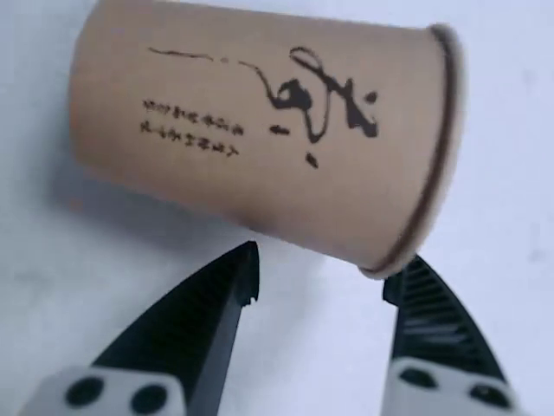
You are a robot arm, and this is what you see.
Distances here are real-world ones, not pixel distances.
1. how far between the point at (112, 395) and the point at (177, 392)
Roughly is fine.
11 mm.
2. Depth comparison between the point at (177, 392) and the point at (528, 243): which is farther?
The point at (528, 243).
3. How far does the point at (64, 157) lie from the point of view of this shot? Roughly is fine.
138 mm.
4. For this image, determine the depth of the point at (93, 227). Roughly is fine.
140 mm.
